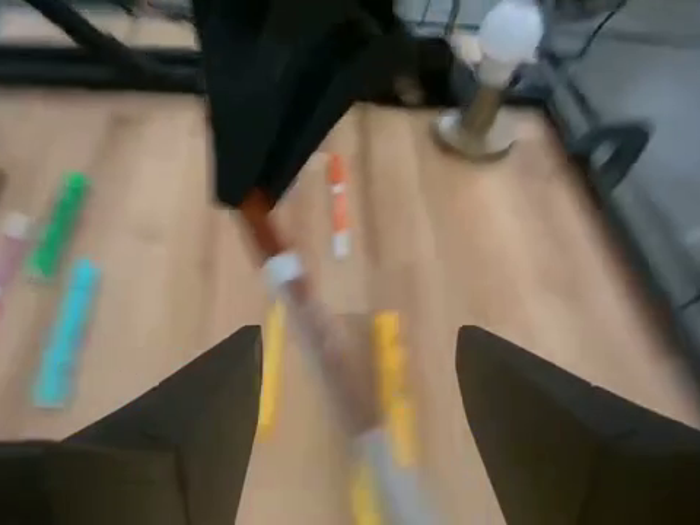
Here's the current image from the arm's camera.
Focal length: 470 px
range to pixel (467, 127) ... 54.6 centimetres.
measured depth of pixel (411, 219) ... 47.4 centimetres.
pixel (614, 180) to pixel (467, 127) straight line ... 17.4 centimetres.
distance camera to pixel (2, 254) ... 38.4 centimetres.
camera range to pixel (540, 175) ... 54.0 centimetres.
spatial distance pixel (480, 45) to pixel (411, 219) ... 18.8 centimetres.
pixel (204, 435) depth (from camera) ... 6.4 centimetres.
